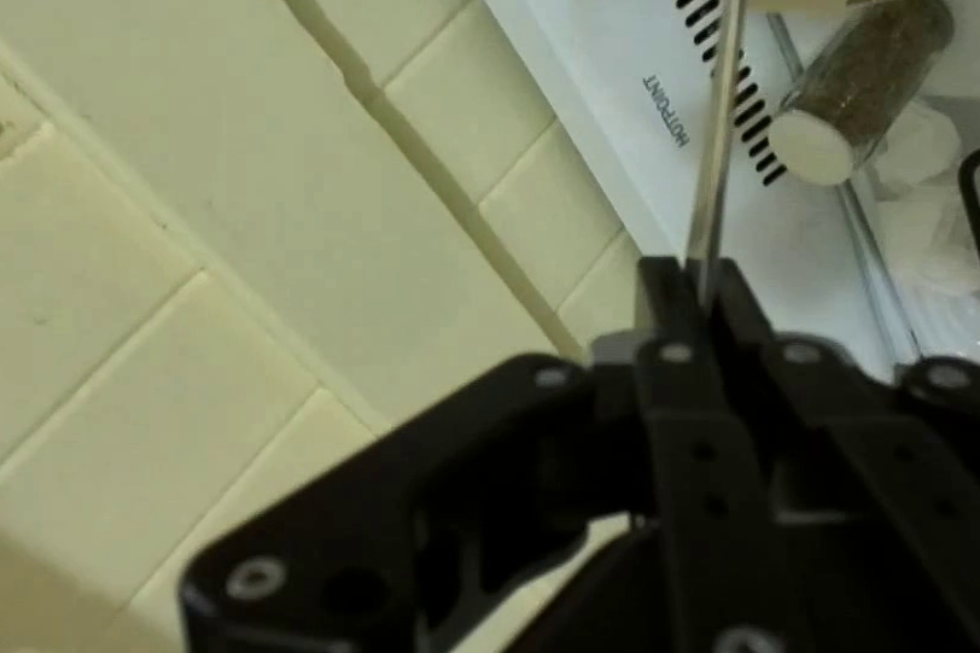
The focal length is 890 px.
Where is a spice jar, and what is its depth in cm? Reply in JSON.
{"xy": [862, 80], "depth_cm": 35.8}
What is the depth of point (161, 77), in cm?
34.2
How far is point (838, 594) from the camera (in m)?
0.085
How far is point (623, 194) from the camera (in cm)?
47.0
